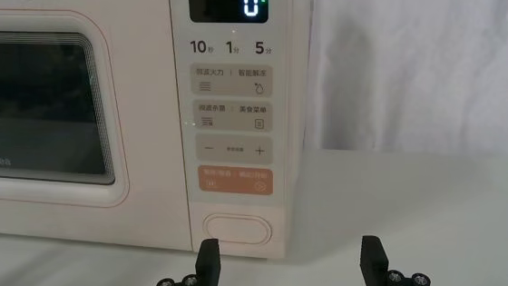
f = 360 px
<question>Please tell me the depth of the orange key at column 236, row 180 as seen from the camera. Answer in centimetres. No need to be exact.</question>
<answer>28 centimetres or so.</answer>
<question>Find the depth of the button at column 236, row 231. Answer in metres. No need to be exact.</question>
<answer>About 0.30 metres.</answer>
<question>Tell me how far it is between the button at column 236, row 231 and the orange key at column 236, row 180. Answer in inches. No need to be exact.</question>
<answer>It's about 2 inches.</answer>
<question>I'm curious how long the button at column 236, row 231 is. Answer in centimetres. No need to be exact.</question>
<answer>About 6 centimetres.</answer>
